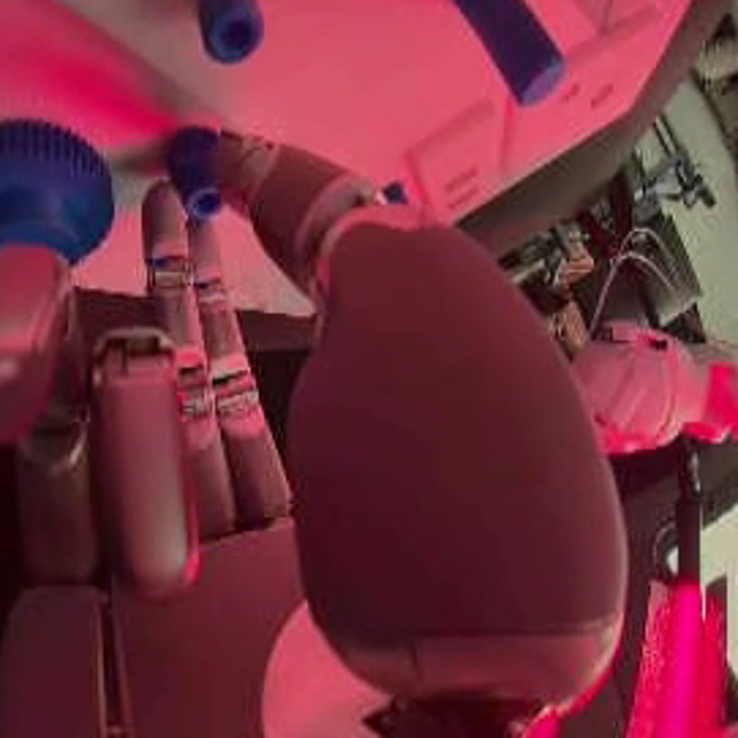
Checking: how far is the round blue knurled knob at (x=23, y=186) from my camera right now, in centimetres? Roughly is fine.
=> About 7 cm
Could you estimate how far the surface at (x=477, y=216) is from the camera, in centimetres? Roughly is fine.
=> About 36 cm
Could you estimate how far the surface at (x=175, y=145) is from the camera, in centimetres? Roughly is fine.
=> About 10 cm
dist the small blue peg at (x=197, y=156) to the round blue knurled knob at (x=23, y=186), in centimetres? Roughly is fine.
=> About 6 cm
